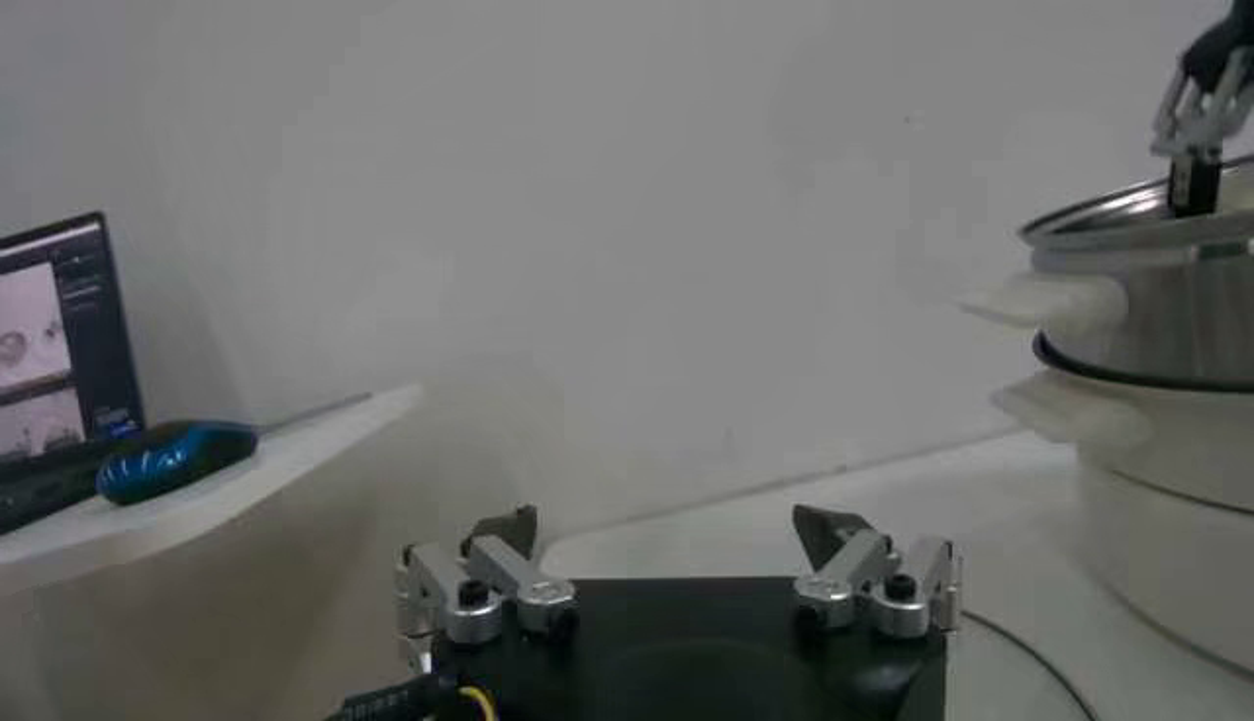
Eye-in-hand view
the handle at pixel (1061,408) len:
8 cm.
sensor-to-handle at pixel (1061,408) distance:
33 cm.
